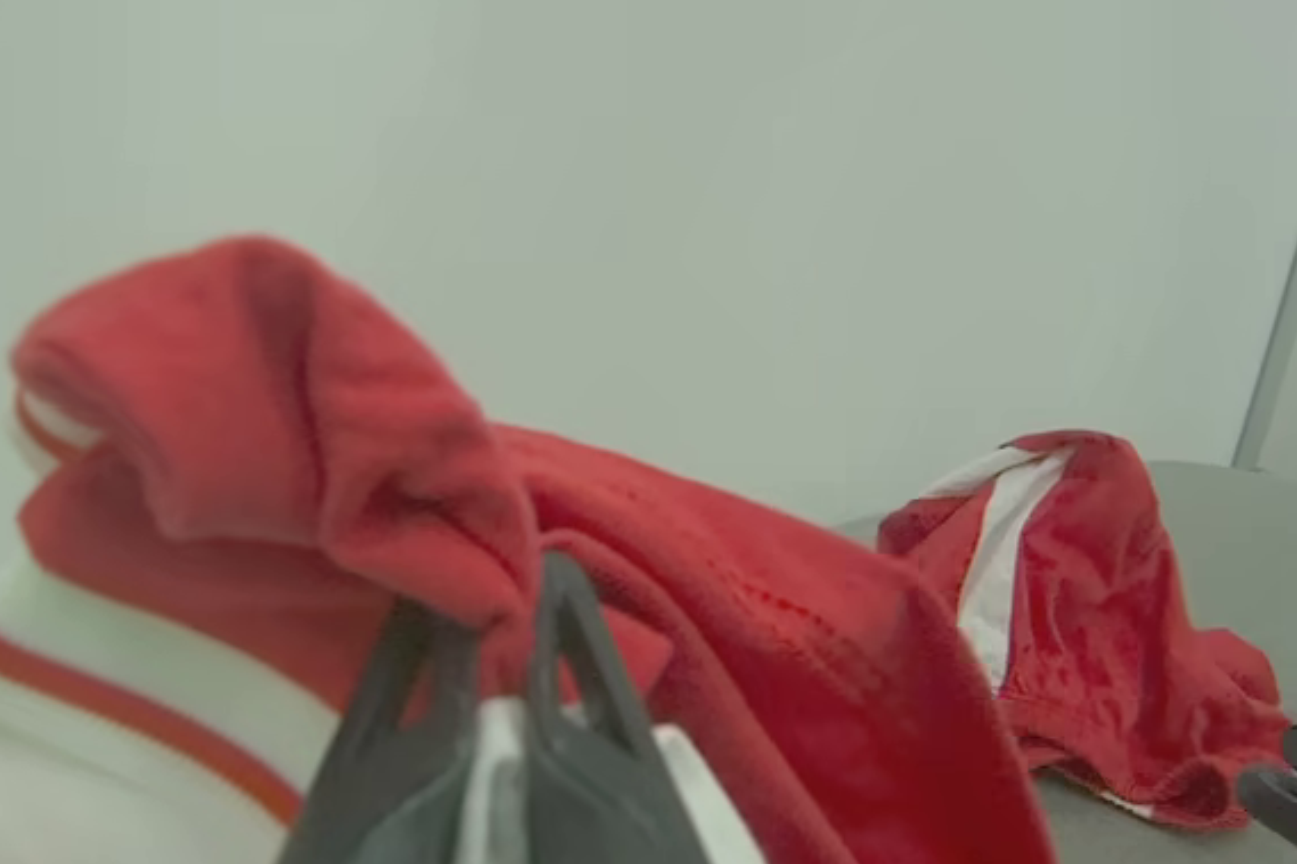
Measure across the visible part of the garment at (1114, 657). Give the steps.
Actual size ≈ 19.4 cm
Edges: (981, 462), (1230, 827)
Size in pixels = √((1230 − 981)² + (827 − 462)²) = 442 px
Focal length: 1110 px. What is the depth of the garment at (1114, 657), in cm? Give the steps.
Distance from the camera = focal length × actual size ÷ size in pixels = 1110 × 19.4 ÷ 442 = 48.7 cm
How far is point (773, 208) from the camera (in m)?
0.810
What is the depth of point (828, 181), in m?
0.835
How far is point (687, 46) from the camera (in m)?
0.707
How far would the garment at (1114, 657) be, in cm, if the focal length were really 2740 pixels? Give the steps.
Distance from the camera = focal length × actual size ÷ size in pixels = 2740 × 19.4 ÷ 442 = 120.3 cm
